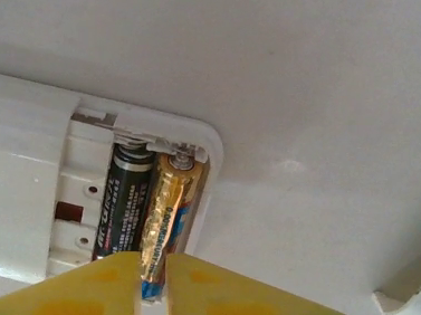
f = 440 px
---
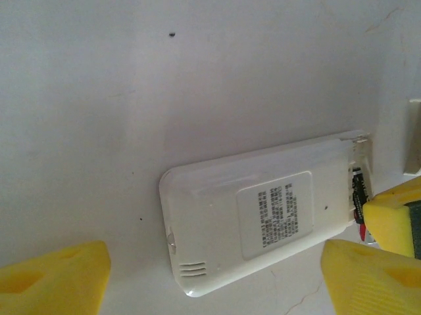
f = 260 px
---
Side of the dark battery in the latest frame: right.
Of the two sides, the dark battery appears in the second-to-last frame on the left.
